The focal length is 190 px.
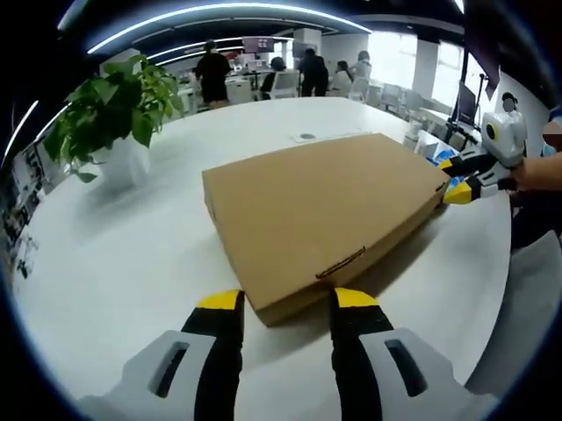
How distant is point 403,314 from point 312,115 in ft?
2.275

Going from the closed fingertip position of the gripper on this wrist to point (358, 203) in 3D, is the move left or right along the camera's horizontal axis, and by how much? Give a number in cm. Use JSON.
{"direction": "right", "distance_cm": 6.2}

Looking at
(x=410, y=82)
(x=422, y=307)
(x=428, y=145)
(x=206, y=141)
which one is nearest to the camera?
(x=422, y=307)

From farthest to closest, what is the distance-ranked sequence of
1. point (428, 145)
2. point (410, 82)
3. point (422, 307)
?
point (410, 82) → point (428, 145) → point (422, 307)

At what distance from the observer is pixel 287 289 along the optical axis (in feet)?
0.312

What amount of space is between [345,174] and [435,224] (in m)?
0.221

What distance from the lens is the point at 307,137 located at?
0.475 m

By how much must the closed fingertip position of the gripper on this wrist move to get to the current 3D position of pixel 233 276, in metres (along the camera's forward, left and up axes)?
(0.069, 0.059, -0.026)

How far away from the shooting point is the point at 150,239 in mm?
224

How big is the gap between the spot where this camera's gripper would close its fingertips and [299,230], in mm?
38

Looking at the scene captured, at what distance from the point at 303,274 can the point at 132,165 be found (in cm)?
43.2

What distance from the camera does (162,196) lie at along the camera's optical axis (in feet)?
0.966

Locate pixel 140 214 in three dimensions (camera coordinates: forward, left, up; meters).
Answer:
(0.260, 0.267, -0.010)

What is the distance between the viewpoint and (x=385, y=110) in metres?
3.751

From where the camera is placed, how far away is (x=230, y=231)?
12.4 cm

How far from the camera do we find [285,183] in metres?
0.162

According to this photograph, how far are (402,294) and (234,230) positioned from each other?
196mm

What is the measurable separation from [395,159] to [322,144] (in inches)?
3.95

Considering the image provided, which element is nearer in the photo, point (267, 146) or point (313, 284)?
point (313, 284)

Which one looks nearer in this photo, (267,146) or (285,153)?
(285,153)

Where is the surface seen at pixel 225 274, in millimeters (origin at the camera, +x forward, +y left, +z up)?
(194, 71, -75)

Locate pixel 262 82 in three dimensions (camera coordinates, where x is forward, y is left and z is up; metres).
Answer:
(2.564, 0.429, 2.131)

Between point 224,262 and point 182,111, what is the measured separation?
1.338 feet

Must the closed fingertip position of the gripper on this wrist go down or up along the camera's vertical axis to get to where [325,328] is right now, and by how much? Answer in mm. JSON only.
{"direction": "down", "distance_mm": 66}

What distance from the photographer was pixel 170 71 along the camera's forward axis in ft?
11.494

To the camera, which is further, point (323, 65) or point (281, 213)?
point (323, 65)

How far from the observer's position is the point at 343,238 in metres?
0.120
